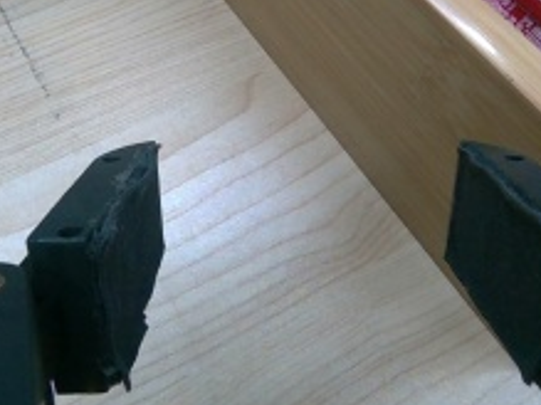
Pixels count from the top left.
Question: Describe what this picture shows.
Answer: An open black gripper is over a pale wood-grain surface, with a light brown wooden side running across the upper right and a bit of something red and patterned in the top corner.

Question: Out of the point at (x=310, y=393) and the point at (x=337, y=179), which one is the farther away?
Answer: The point at (x=337, y=179)

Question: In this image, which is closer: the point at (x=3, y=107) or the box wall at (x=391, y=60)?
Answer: The box wall at (x=391, y=60)

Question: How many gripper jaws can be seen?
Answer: Two jaws

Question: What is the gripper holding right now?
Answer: The gripper isn't holding anything.

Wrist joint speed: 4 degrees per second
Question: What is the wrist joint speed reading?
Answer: The wrist joint speed is 4 degrees per second.

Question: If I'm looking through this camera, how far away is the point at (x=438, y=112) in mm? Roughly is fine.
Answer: 136 millimeters

